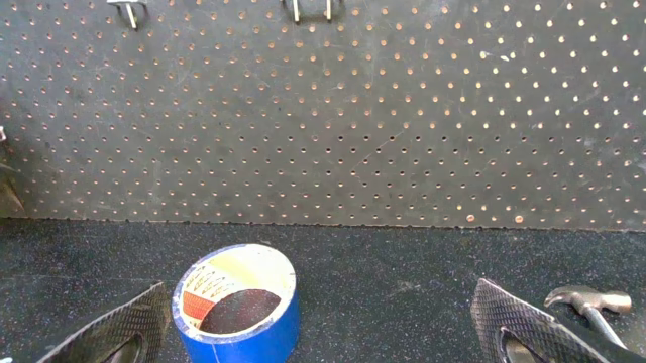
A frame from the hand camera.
> Q: distance between the spot at pixel (165, 138) and the spot at pixel (521, 227) in centimetres? No need to be exact. Format: JSON
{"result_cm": 40}
> From where the camera sits, does the spot at pixel (165, 138) lie nearer than the spot at pixel (228, 248)? Format: JSON
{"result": false}
> Work out how far the spot at pixel (141, 133) is from the spot at pixel (396, 143). (in centimetres) No need to be exact. Format: JSON
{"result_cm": 27}
> Looking at this photo, what's the depth of the spot at pixel (521, 227) in centimetres? No need to be exact. Format: JSON
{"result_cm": 36}
